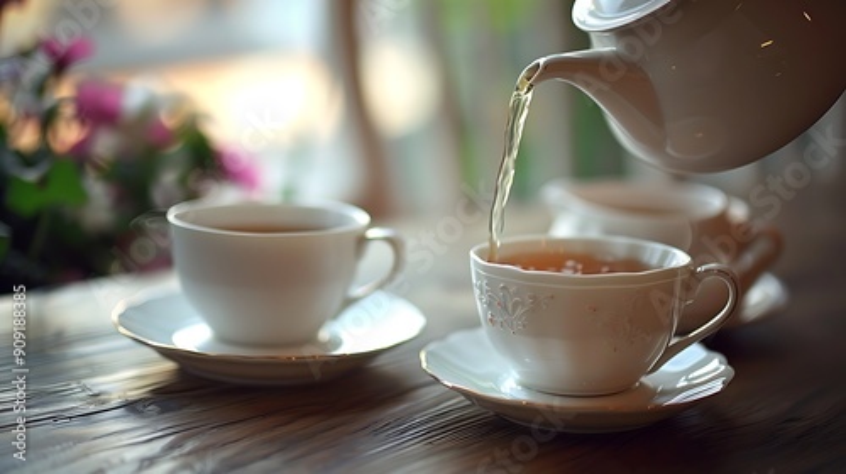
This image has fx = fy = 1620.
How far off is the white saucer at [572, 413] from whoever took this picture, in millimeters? approximately 722mm
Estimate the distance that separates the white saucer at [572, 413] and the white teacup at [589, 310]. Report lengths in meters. approximately 0.047m
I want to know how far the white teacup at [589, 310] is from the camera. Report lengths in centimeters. approximately 72.4cm
